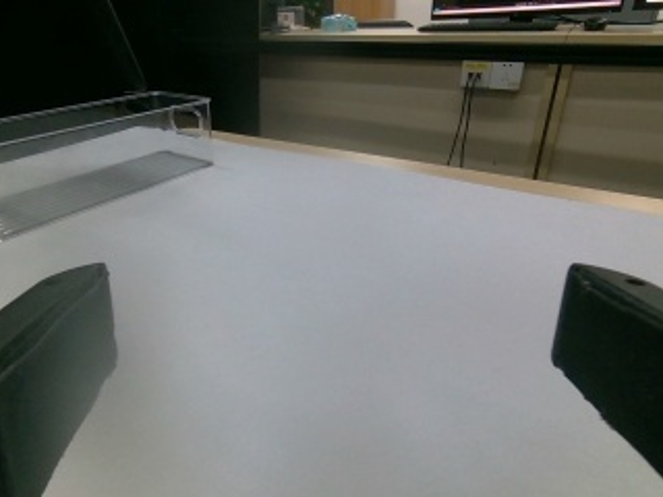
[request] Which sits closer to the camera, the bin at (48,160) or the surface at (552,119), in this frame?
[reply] the bin at (48,160)
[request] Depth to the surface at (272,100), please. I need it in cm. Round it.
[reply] roughly 183 cm
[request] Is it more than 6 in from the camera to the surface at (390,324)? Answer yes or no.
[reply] yes
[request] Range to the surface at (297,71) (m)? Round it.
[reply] roughly 1.72 m
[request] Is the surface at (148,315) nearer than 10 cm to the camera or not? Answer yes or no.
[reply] no
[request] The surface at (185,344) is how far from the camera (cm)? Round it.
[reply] roughly 24 cm
